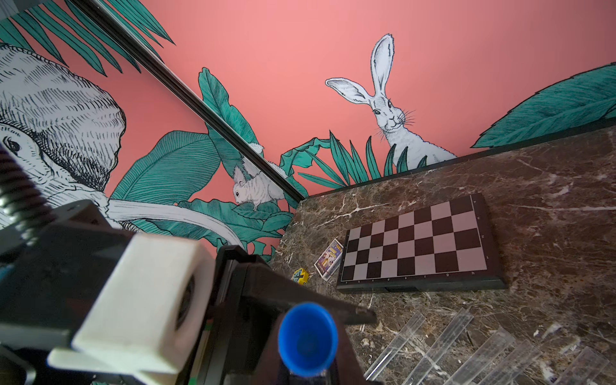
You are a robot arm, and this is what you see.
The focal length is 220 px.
| the surface at column 292, row 151 compared to the chessboard @ column 416, row 243, nearer | chessboard @ column 416, row 243 |
| lens-to-small card box @ column 328, row 258 distance (inches) | 21.9 |
| depth at the surface at column 228, row 63 (inches) | 23.8 |
| measured depth of the surface at column 408, row 148 (inches) | 21.4 |
| the surface at column 270, row 81 vs the surface at column 523, row 162 nearer | surface at column 523, row 162 |
| farther from lens, the surface at column 409, row 318 or the surface at column 280, row 305 | surface at column 409, row 318 |
| the chessboard @ column 416, row 243 → the small card box @ column 328, row 258 length (inches) | 9.1 |
| distance the surface at column 408, row 148 to the surface at column 292, row 151 (inches) | 15.0 |
